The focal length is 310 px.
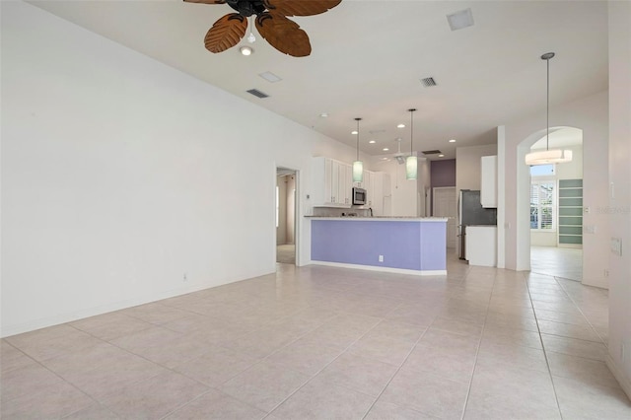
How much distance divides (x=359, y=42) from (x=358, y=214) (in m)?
6.11

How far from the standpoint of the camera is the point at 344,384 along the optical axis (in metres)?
2.05

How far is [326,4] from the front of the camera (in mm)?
2037

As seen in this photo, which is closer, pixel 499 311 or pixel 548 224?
pixel 499 311

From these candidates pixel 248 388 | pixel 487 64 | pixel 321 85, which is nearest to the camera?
pixel 248 388

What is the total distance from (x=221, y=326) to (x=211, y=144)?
2.81 m

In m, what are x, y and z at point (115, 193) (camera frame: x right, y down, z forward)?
(-2.32, -0.19, 3.58)

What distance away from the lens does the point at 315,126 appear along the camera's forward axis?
6.84 metres

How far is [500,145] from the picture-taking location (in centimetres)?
668

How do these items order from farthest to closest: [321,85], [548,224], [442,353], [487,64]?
[548,224]
[321,85]
[487,64]
[442,353]

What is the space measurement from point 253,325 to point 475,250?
5.82 meters

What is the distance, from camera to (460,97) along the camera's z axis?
5012 mm

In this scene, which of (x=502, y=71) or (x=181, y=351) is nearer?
(x=181, y=351)

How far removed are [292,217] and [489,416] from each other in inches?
403

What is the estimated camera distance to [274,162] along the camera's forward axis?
19.6 ft

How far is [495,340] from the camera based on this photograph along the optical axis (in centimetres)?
276

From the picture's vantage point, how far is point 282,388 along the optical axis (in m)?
1.99

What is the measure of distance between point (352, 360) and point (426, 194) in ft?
29.9

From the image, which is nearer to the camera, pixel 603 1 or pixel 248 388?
pixel 248 388

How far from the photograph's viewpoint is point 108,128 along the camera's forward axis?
3.53 m

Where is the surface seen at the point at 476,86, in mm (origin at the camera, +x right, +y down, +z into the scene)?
(2406, -1847, 4598)

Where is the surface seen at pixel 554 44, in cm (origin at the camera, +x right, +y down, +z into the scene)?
(269, -185, 346)

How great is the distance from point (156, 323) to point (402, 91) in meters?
4.56
